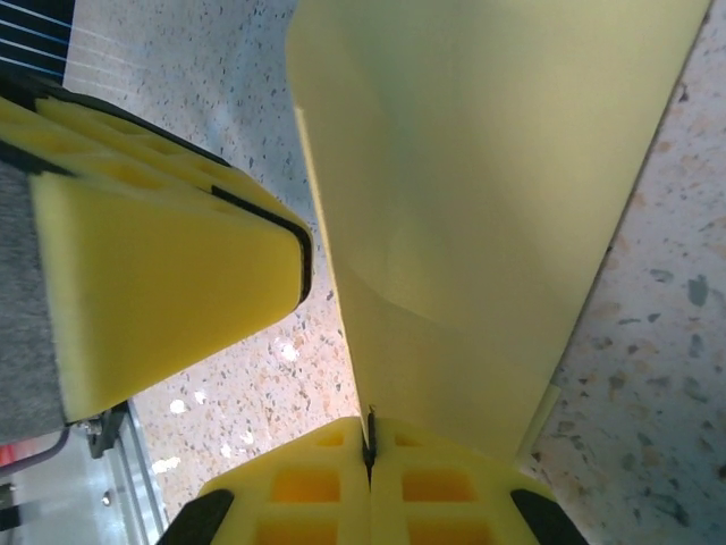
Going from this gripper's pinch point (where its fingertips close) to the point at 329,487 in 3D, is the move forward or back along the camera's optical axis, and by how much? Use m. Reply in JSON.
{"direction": "back", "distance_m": 0.022}

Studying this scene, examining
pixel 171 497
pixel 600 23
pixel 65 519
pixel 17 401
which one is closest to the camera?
pixel 17 401

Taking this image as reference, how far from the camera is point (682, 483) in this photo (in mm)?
76

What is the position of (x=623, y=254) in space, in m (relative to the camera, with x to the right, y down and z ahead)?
(0.049, -0.004, 0.083)

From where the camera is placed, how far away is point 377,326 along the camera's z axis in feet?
0.41

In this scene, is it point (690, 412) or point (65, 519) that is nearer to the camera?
point (690, 412)

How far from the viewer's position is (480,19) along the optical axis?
0.10m

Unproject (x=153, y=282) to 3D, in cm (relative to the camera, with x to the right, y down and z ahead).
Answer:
(-3.0, 0.1, 6.3)

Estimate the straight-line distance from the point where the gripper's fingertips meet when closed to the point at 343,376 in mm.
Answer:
48

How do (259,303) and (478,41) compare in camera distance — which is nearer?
(259,303)

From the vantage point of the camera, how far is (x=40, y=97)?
0.285 ft

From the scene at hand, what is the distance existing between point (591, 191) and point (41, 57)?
22.68 inches

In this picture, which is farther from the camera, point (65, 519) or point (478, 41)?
point (65, 519)

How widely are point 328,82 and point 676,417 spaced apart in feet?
0.42

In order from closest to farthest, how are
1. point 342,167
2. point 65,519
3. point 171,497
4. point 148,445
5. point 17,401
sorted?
point 17,401 → point 342,167 → point 171,497 → point 148,445 → point 65,519

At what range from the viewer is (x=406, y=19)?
118 millimetres

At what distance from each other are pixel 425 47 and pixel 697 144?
0.07 meters

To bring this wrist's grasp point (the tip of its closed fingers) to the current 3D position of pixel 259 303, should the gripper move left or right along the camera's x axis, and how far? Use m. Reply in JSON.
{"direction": "left", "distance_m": 0.019}

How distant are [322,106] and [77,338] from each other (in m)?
0.11

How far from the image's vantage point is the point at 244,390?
0.603 ft

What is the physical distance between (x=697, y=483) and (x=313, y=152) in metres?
0.13

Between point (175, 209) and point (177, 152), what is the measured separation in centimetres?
3.9

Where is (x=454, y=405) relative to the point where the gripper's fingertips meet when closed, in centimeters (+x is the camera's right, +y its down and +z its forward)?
(2.0, -0.3, 1.4)

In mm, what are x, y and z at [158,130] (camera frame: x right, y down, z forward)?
(-49, -35, 104)

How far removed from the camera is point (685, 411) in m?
0.08

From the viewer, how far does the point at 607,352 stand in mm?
85

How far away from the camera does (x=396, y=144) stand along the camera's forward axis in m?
0.12
